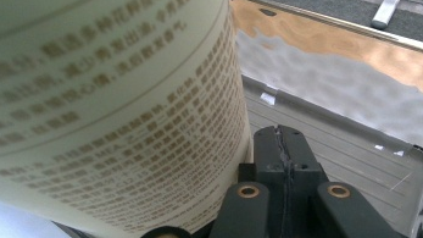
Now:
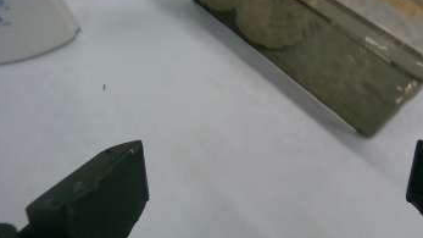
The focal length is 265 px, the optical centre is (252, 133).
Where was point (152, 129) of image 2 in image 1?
out of view
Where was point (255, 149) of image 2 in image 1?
out of view
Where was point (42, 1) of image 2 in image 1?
out of view
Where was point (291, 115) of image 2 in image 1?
out of view
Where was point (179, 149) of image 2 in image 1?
out of view
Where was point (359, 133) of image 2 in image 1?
out of view
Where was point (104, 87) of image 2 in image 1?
out of view
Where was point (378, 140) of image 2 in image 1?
out of view
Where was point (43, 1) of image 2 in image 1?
out of view
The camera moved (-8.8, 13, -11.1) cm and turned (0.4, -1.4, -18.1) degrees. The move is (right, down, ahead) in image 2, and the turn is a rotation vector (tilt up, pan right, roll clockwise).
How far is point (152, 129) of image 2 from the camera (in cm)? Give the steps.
Match in image 1: out of view, so can't triangulate
Estimated depth ≈ 21.7 cm
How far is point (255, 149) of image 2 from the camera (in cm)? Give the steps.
Match in image 1: out of view, so can't triangulate
Estimated depth ≈ 21.7 cm
